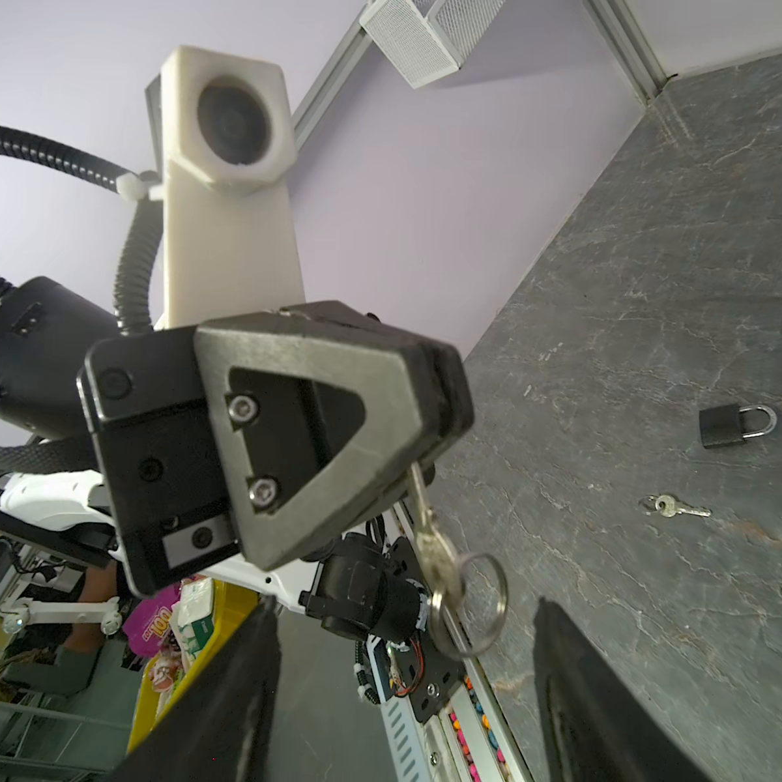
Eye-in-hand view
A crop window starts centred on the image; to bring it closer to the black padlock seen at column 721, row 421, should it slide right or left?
right

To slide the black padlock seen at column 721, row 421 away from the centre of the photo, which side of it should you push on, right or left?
left

